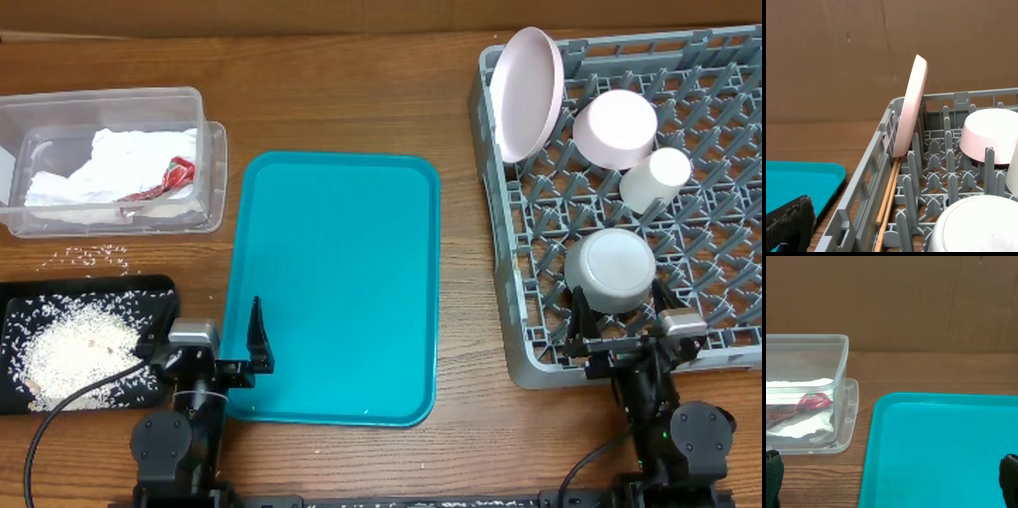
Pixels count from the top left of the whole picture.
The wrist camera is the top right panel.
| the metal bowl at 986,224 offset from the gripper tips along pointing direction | 6 cm |
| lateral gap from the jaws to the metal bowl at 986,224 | 5 cm right |
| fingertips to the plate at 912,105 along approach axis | 23 cm |
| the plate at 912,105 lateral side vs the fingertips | Left |
